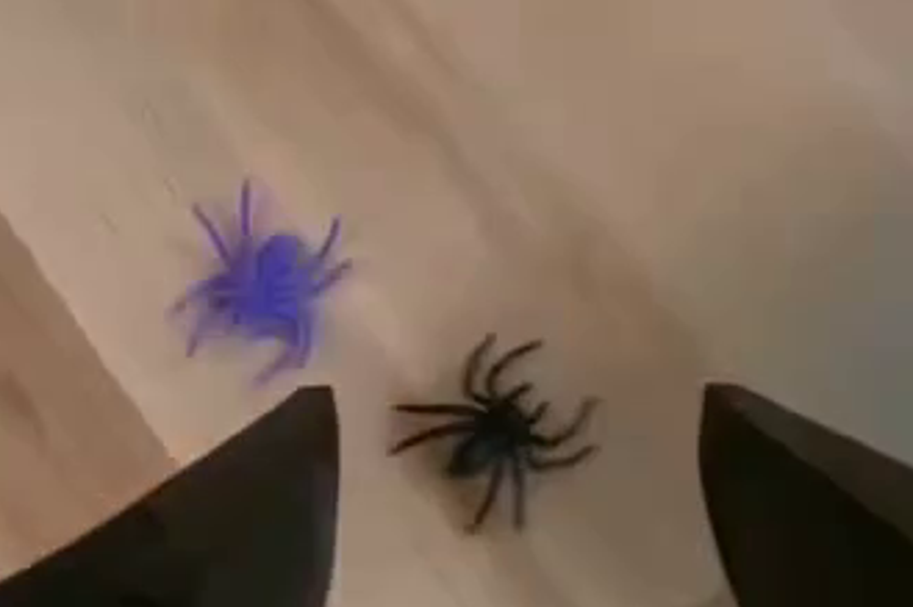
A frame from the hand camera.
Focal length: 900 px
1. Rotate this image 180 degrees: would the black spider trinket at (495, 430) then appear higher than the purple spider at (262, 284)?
yes
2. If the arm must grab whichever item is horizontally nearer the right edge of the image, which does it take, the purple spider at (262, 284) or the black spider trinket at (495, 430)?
the black spider trinket
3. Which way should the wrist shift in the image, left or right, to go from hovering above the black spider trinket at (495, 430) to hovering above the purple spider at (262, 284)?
left
